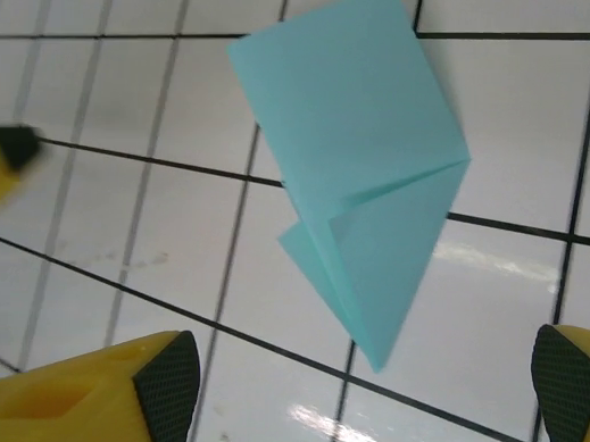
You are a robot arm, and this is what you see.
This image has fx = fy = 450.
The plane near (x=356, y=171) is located 0.15 m from the end effector's fingertips.
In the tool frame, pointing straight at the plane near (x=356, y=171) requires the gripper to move down.
